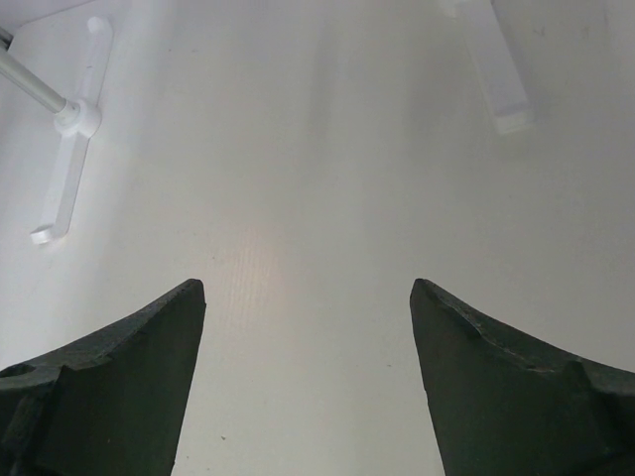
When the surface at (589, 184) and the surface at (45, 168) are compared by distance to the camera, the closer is the surface at (589, 184).
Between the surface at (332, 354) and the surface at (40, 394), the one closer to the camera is the surface at (40, 394).
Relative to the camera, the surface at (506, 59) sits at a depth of 36.6 centimeters.
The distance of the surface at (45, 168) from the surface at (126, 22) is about 25.3 centimeters.
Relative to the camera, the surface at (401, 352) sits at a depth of 32.9 centimeters.
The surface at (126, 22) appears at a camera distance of 64.0 centimeters.
